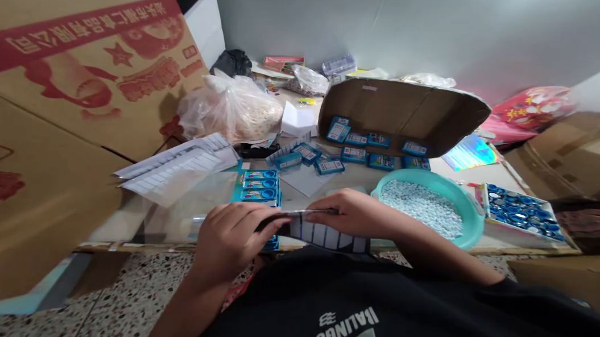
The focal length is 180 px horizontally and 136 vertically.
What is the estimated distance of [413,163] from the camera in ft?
2.32

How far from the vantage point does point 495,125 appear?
1.14 metres

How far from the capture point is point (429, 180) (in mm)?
625

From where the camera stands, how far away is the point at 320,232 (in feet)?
0.91

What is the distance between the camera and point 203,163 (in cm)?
66.6

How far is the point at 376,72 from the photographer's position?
3.149 feet

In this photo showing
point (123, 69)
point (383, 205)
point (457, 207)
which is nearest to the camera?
point (383, 205)

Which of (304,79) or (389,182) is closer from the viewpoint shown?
(389,182)

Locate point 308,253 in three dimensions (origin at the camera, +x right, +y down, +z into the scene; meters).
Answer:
(0.016, 0.189, 0.318)

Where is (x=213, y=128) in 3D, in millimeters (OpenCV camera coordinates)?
(-327, -206, 687)

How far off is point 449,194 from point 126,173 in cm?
103.1

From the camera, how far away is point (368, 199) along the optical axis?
0.23 m

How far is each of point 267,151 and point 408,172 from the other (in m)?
0.53

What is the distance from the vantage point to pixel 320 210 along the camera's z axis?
26.0 centimetres

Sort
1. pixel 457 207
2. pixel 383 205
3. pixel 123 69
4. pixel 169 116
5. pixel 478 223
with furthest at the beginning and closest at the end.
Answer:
pixel 169 116 → pixel 457 207 → pixel 478 223 → pixel 123 69 → pixel 383 205

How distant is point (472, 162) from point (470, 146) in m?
0.11

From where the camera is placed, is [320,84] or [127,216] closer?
[127,216]

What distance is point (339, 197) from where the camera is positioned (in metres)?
0.23

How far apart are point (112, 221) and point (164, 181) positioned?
226 millimetres

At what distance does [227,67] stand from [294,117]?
0.44 m

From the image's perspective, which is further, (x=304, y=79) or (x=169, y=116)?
(x=304, y=79)

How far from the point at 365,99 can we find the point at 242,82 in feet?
1.68

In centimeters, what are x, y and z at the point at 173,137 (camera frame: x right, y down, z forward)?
(-46.9, -15.3, 68.6)
